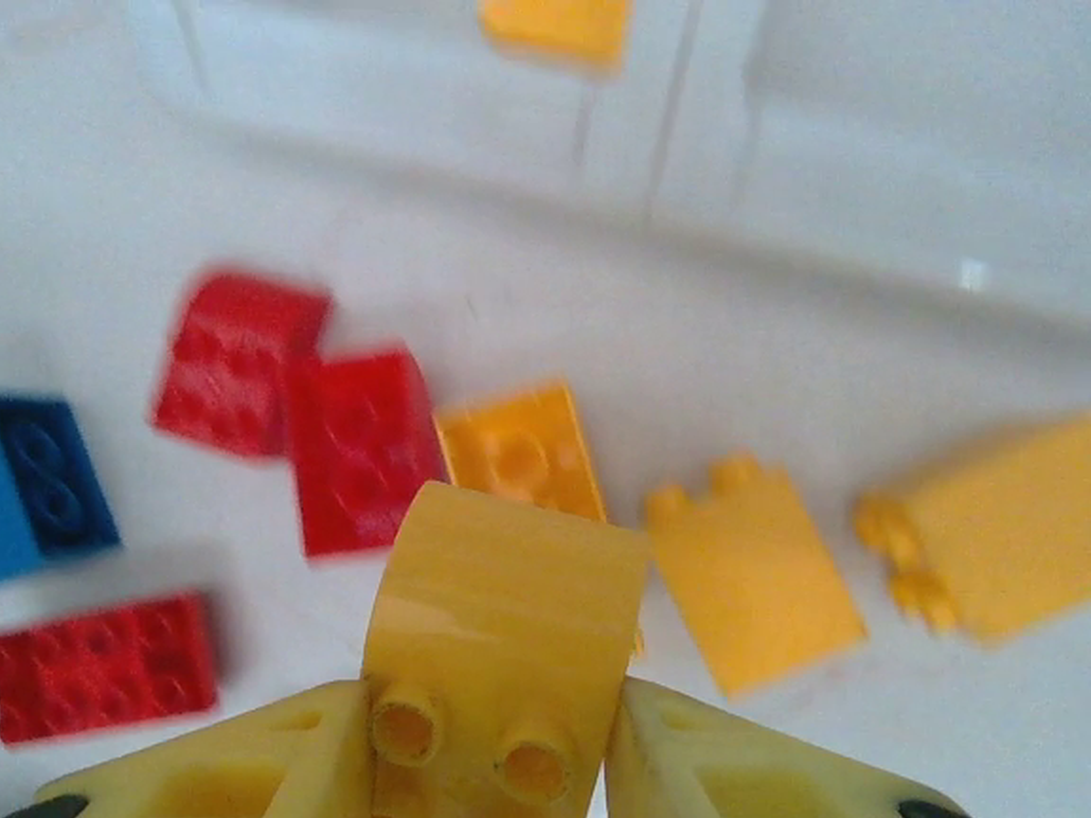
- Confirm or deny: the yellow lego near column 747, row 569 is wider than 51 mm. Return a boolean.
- false
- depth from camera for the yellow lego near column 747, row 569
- It's 150 mm away.
